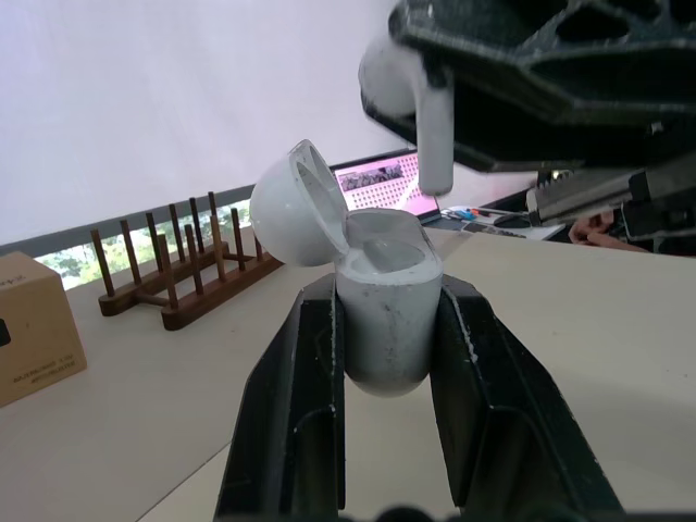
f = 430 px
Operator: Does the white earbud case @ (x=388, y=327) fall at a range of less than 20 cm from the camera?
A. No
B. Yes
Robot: B.
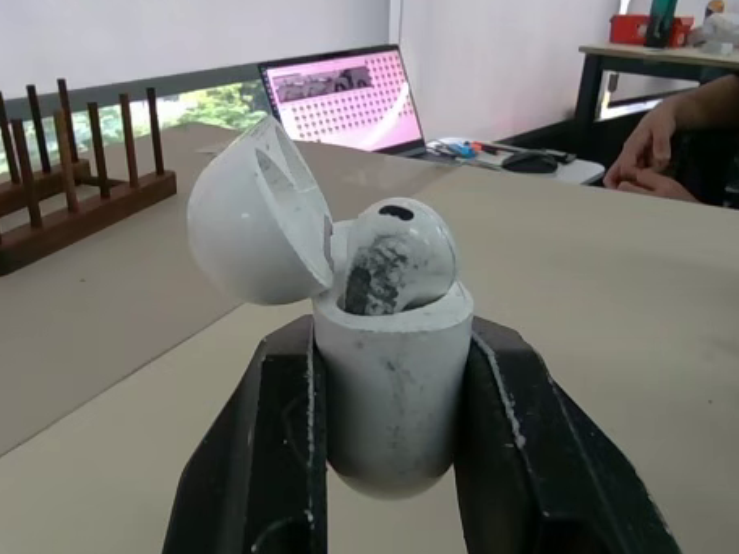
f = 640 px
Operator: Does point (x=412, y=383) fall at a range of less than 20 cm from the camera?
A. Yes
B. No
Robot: A.
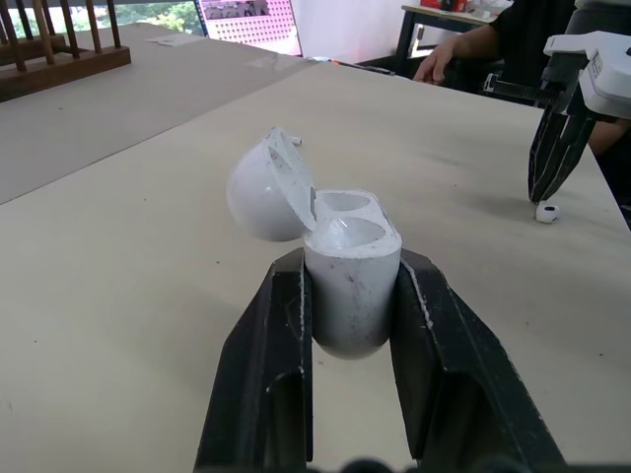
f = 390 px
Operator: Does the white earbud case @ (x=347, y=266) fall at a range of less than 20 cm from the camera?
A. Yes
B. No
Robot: A.
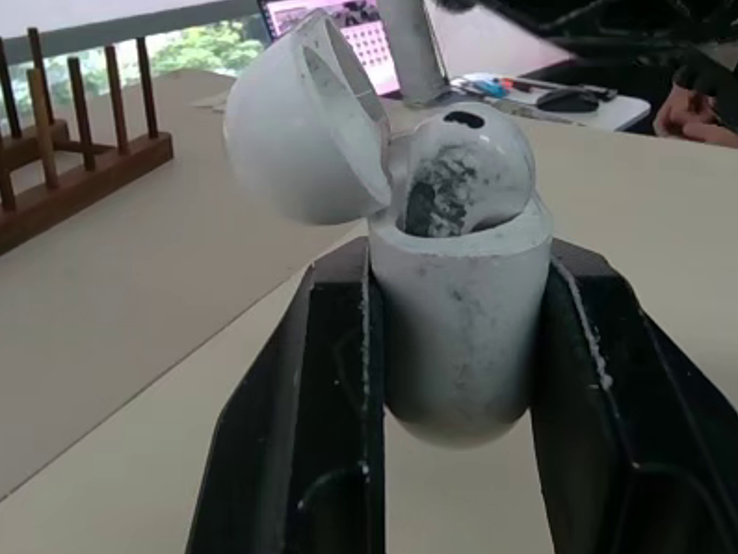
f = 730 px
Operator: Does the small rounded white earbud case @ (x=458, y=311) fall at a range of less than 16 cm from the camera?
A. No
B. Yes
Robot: B.
